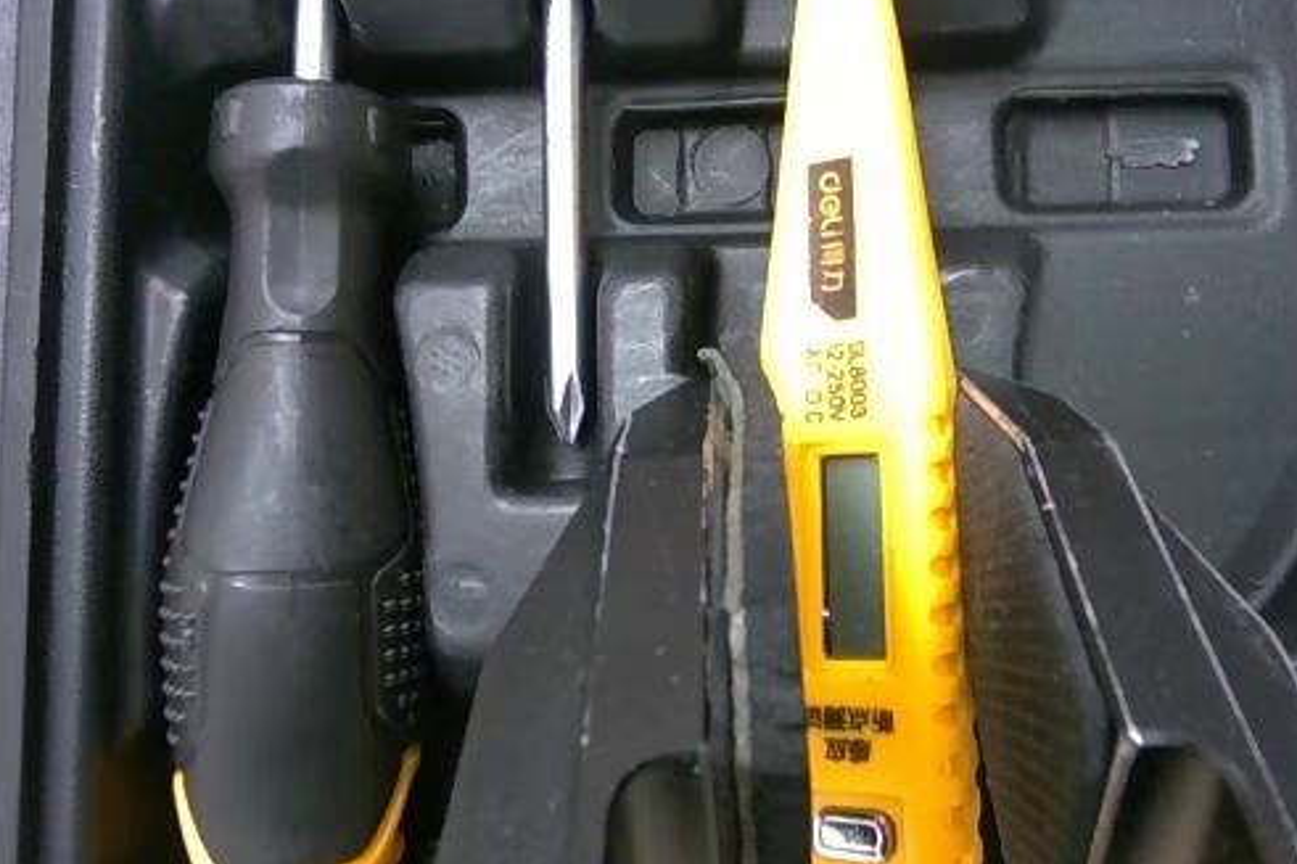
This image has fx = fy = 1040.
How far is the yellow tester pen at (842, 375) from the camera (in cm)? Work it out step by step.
Real size ≈ 1.7 cm
Opposite edges: (772, 381), (953, 368)
Size in the image = √((953 - 772)² + (381 - 368)²) = 181 px
Depth = focal length × real size / size in the image = 1040 × 1.7 / 181 = 9.8 cm
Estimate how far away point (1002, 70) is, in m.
0.115
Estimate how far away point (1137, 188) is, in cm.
11.6
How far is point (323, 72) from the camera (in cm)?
11.1
